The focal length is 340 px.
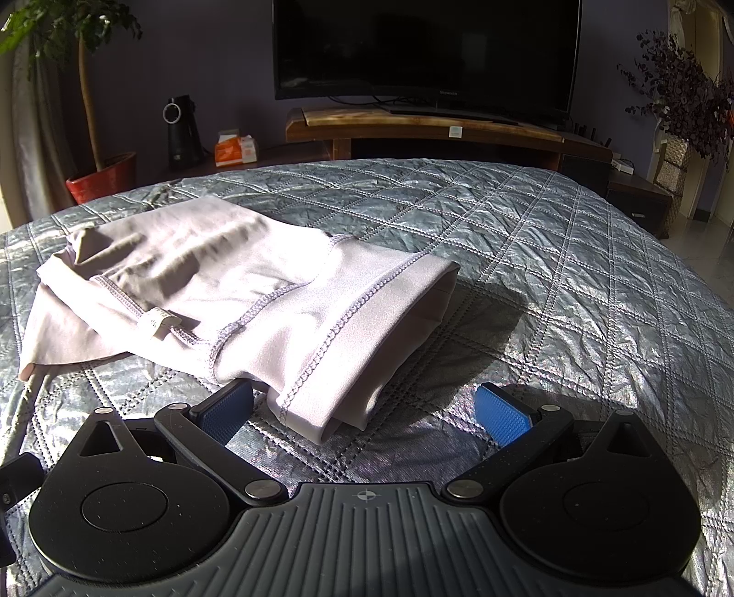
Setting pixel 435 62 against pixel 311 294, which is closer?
pixel 311 294

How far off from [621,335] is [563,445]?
163mm

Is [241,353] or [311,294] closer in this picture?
[241,353]

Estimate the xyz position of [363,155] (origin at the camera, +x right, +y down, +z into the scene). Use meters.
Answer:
(-0.004, -0.413, 0.867)

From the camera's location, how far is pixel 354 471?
123mm

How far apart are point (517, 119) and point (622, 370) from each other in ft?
3.855

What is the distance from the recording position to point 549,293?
21.5cm

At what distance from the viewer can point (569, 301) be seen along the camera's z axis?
0.680 feet

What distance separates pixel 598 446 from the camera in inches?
2.30

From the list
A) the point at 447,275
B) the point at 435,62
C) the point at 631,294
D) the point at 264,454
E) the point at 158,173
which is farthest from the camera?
the point at 158,173

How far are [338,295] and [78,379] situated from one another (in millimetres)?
164

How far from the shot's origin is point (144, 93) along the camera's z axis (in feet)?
2.872

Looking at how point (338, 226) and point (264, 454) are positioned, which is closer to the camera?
point (264, 454)

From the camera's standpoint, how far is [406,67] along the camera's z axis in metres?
0.825

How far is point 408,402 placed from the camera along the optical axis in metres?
0.149

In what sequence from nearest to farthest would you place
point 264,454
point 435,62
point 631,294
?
1. point 264,454
2. point 631,294
3. point 435,62

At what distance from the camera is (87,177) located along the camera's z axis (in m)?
0.682

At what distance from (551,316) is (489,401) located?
4.26 inches

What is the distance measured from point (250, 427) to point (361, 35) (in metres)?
1.022

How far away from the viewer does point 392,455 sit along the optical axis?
128 mm

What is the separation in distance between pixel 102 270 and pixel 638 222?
1.748 meters

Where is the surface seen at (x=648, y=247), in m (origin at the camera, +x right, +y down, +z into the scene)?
(0.332, -0.070, 0.294)

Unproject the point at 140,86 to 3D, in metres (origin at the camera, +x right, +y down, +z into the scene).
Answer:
(-0.823, -0.812, 0.853)
